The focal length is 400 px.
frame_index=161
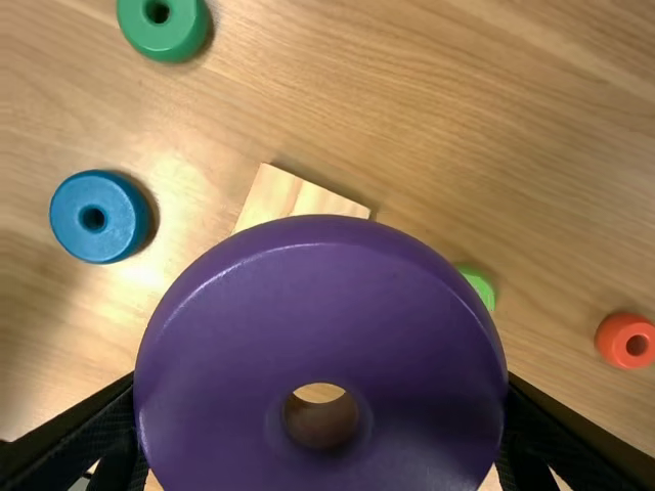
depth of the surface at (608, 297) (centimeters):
31.3
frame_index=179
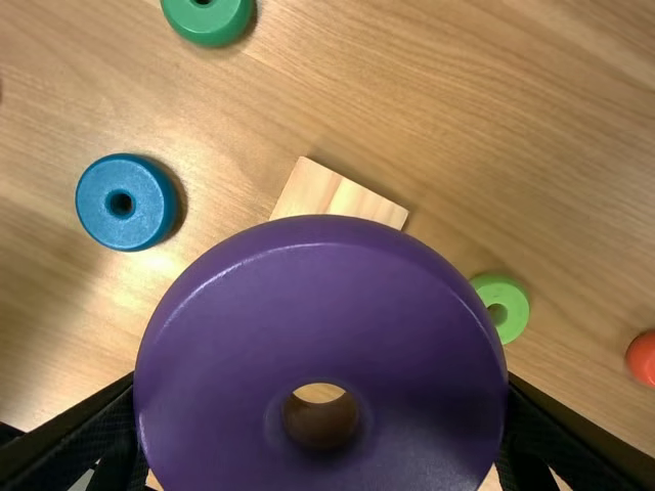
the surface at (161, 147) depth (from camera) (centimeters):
27.9
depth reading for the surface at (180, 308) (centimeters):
6.8
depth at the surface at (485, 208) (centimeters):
28.8
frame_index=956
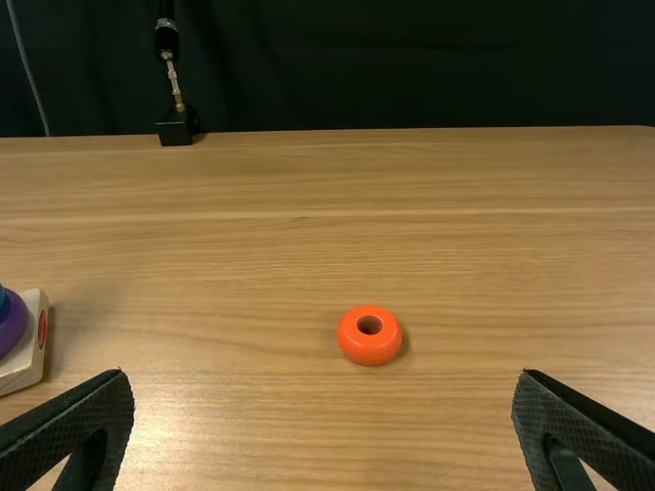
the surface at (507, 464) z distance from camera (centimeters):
21.3
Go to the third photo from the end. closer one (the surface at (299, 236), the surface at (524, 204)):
surface at (299, 236)
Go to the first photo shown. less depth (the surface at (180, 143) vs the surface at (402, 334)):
surface at (402, 334)
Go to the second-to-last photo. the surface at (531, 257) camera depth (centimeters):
29.5
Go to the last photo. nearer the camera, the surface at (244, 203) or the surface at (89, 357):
surface at (89, 357)
